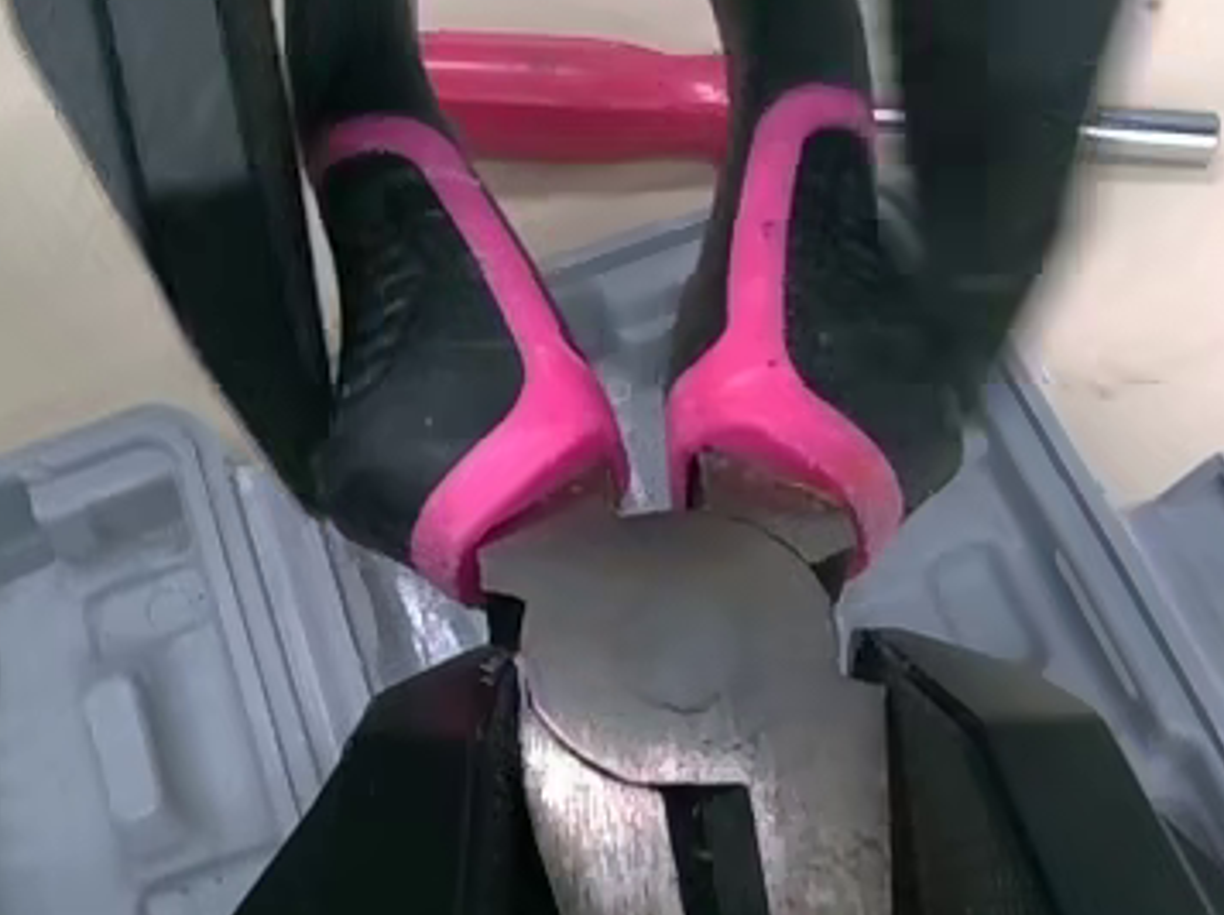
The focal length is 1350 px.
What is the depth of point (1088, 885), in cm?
6.3
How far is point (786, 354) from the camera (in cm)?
9.8
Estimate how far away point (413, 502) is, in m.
0.095
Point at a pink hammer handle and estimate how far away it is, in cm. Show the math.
Position in the image: (567, 101)
Endpoints: (570, 164), (579, 37)
Apparent size = sqrt((579 - 570)**2 + (164 - 37)**2) = 127 px
Real size ~ 2.4 cm
Distance from the camera = focal length * real size / apparent size = 1350 * 2.4 / 127 = 25.5 cm
